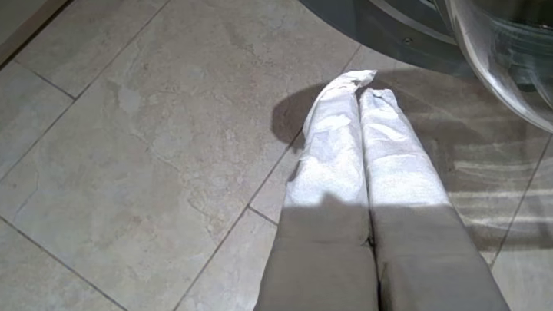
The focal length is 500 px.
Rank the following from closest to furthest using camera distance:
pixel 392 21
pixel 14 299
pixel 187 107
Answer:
pixel 392 21, pixel 14 299, pixel 187 107

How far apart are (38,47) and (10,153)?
19.9 cm

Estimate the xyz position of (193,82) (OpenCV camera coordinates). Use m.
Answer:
(-0.136, -0.122, 0.839)

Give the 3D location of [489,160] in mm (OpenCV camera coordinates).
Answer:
(332, 9, 754)

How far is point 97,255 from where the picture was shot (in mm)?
739

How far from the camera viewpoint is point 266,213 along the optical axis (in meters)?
0.748

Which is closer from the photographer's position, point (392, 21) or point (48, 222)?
point (392, 21)

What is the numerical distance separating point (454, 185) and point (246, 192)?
12.44 inches

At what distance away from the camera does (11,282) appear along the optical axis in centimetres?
73.1

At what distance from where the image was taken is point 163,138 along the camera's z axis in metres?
0.804

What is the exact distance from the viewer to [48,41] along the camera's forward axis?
88.6 centimetres

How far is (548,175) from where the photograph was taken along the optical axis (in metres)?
0.737

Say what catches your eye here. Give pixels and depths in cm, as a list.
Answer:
- floor [126, 153]: 79.8 cm

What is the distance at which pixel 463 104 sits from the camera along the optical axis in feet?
2.595

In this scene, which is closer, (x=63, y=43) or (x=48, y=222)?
(x=48, y=222)

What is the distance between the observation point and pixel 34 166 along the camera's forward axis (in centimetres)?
79.9

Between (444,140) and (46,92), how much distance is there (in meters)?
0.656

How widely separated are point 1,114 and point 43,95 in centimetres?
7.0
